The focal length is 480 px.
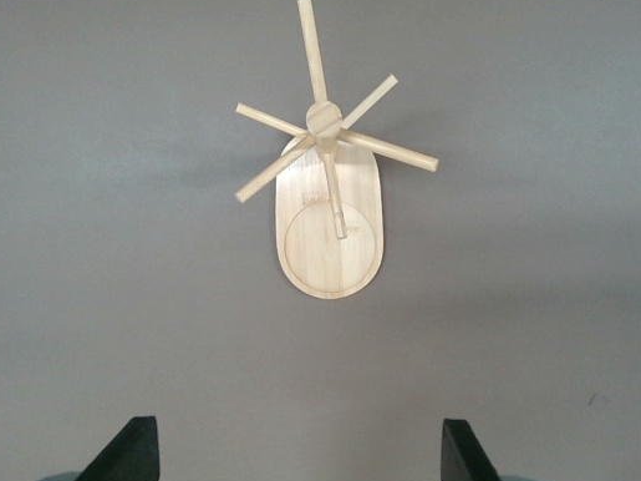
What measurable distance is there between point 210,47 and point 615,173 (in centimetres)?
54.2

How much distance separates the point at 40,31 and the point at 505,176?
2.014 ft

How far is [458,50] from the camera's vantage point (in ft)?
2.002

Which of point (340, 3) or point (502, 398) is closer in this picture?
point (340, 3)

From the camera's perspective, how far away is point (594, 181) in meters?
0.623

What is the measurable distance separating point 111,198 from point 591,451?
0.749m

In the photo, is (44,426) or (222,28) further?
(44,426)

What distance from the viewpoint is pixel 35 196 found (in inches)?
25.04

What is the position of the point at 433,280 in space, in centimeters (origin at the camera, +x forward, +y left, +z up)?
(64.0, -15.1, -5.4)

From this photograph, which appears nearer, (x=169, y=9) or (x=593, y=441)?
(x=169, y=9)

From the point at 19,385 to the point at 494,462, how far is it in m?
0.677

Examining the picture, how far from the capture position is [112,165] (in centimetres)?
63.1

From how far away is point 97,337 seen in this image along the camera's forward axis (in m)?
0.654

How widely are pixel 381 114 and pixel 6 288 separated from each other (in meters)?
0.548

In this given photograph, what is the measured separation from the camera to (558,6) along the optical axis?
603mm

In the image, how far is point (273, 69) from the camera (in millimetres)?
616

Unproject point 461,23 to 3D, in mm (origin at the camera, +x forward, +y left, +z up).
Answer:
(607, -175, 269)

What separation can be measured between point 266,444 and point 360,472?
0.140m

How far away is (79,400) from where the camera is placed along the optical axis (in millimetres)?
664

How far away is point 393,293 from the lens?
2.108ft

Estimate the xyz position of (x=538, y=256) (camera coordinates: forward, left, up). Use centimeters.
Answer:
(63.4, -29.0, -2.1)
